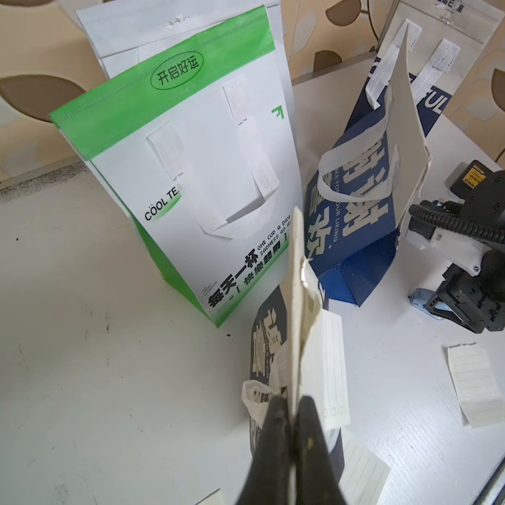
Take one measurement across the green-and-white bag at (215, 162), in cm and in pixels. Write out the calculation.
Physical span ≈ 25.3 cm
Edge pixels: (154, 56), (272, 262)
Span in the image = √((272 − 154)² + (262 − 56)²) = 237 px
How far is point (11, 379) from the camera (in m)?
0.330
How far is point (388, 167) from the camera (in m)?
0.304
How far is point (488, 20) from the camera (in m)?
0.329
